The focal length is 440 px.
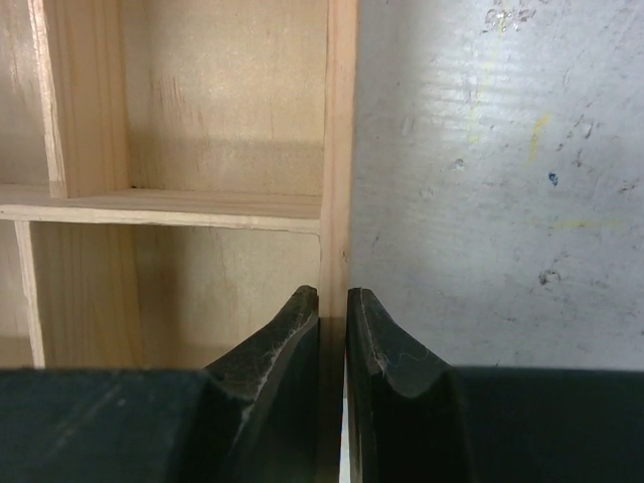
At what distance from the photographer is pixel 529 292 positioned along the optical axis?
13.9 centimetres

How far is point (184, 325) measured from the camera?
0.177 m

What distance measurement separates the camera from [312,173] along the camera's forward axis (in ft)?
0.513

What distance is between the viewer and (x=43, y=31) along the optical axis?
0.434ft

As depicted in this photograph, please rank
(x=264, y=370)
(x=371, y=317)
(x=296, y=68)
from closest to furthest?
1. (x=264, y=370)
2. (x=371, y=317)
3. (x=296, y=68)

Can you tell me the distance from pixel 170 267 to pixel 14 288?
70 mm

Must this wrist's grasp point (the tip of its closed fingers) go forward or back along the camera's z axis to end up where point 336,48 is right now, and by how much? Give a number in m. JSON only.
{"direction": "back", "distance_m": 0.044}

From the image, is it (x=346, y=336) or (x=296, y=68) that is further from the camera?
(x=296, y=68)

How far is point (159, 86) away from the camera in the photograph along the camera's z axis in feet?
0.535

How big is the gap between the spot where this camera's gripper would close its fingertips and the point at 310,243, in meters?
0.022

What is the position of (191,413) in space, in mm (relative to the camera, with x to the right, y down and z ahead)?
(-10, 14, 35)

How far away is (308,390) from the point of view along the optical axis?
10.4cm

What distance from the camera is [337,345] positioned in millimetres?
114

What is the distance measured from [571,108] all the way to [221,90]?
117mm

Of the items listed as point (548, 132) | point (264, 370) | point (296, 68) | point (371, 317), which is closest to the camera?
point (264, 370)

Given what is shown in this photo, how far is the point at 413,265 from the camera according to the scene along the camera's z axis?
5.98 inches

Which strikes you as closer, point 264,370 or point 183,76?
point 264,370

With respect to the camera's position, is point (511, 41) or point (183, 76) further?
point (183, 76)

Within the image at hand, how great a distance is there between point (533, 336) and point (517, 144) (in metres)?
0.063

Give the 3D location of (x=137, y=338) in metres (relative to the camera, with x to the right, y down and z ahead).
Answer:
(-0.073, 0.038, 0.175)

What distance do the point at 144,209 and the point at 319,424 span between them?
79 millimetres

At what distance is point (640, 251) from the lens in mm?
125

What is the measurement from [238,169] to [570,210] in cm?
11.4

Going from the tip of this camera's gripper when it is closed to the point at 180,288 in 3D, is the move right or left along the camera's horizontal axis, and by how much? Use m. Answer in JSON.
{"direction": "left", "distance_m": 0.059}

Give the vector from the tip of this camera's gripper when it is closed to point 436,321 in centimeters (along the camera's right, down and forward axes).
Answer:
(3.6, 1.0, 0.3)

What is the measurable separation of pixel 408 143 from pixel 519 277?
0.057 metres

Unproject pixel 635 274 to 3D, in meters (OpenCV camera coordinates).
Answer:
(0.095, 0.010, 0.127)
